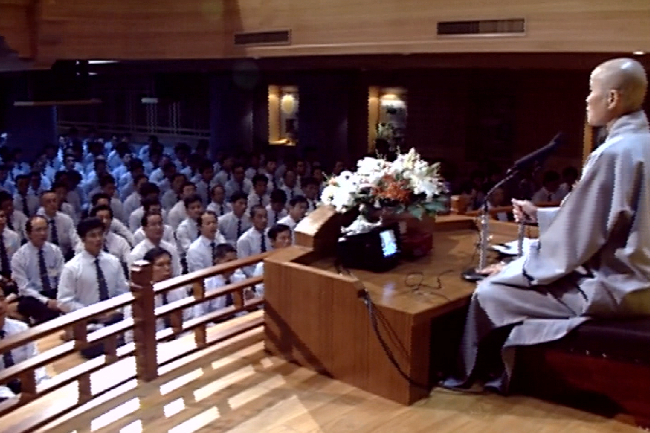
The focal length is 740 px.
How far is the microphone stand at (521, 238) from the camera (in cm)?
385.0
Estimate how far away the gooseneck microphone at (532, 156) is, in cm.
330.5
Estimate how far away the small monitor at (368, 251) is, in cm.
372.9
